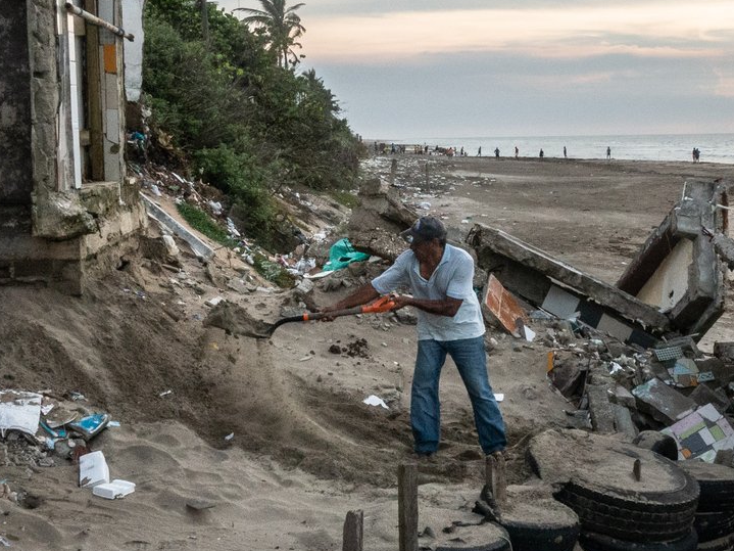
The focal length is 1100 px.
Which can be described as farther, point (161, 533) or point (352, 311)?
point (352, 311)

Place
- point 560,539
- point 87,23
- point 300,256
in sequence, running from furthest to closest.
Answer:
point 300,256 → point 87,23 → point 560,539

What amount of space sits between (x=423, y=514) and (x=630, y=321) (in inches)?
169

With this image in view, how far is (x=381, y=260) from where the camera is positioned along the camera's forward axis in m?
11.5

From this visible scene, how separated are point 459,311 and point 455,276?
0.71 feet

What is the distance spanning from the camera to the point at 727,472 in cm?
638

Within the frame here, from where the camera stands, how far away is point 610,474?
6.08m

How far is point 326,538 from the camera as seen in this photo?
19.0ft

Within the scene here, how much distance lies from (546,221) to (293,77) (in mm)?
8428

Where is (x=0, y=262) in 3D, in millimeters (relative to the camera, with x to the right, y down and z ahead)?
(-2345, -89, 7299)

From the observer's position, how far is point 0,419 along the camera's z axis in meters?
6.45

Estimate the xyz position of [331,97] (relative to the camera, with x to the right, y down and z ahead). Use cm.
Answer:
(-100, -520, 3232)

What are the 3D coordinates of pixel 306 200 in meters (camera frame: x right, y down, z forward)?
(-1.13, -1.44, 21.30)

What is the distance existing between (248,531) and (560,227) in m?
23.6

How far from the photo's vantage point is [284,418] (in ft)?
24.5

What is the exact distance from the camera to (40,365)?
22.9 ft

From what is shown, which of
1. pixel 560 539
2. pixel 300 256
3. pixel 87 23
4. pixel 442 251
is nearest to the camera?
pixel 560 539

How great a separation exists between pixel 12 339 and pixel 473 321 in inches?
112

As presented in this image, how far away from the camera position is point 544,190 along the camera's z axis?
1652 inches

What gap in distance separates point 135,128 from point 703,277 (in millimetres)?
7472

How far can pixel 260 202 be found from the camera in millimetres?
15679

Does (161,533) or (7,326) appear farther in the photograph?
(7,326)

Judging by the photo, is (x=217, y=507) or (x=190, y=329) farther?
(x=190, y=329)
